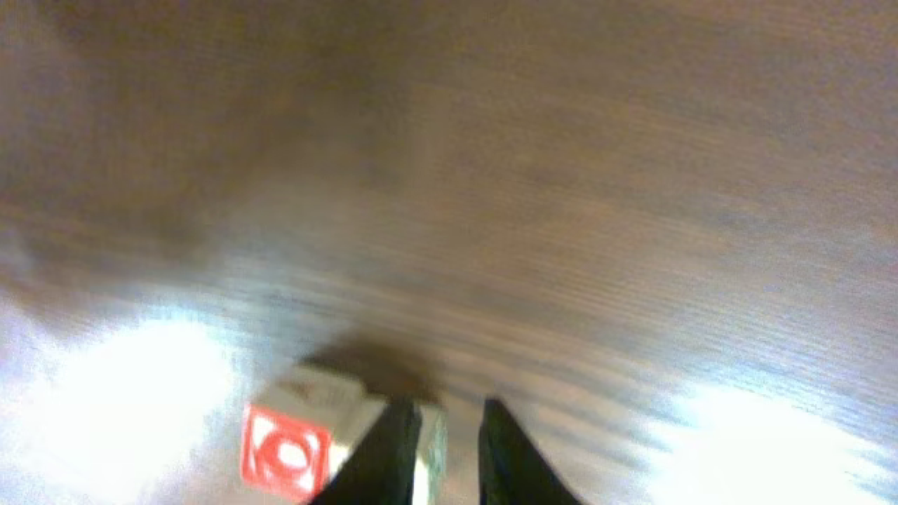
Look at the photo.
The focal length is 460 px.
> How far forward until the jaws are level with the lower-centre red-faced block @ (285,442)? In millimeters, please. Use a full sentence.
The fingertips would draw level with the lower-centre red-faced block @ (285,442) after a forward move of 31 millimeters.
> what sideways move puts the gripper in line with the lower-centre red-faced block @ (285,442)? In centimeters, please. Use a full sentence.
The TCP must translate sideways to align with the lower-centre red-faced block @ (285,442), by 4.9 centimeters left.
